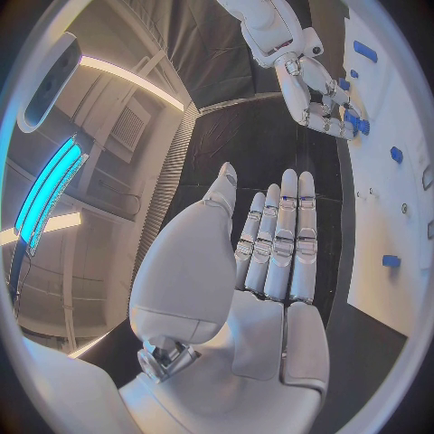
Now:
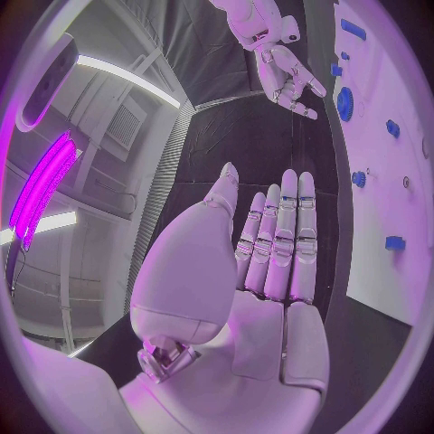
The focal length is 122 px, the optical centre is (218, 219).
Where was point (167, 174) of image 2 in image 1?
[171, 177]
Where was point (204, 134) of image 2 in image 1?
[209, 137]
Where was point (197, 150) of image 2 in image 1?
[202, 153]
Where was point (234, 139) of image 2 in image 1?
[239, 143]
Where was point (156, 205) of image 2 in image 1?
[160, 207]
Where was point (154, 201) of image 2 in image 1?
[157, 203]
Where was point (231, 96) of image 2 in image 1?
[235, 99]
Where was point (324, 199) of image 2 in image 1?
[327, 205]
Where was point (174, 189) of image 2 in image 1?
[179, 191]
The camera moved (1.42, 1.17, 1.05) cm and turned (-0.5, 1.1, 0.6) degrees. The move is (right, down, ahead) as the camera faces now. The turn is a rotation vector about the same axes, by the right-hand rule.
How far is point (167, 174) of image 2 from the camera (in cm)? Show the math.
In image 1: (171, 177)
Lens distortion: too large to triangulate
Depth by eye ≈ 120.5 cm
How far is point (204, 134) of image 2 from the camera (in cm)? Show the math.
In image 1: (209, 137)
Lens distortion: too large to triangulate
Depth by eye ≈ 105.9 cm
